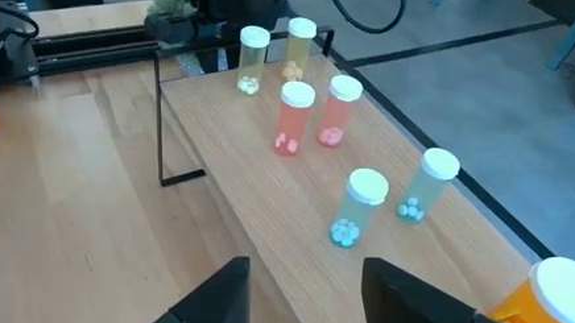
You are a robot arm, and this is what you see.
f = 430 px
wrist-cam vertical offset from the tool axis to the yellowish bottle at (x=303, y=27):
Up 8.1 cm
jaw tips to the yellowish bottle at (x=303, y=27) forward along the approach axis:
35.2 cm
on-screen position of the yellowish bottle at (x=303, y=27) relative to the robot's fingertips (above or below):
Above
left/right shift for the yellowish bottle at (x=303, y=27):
Right 3.2 cm
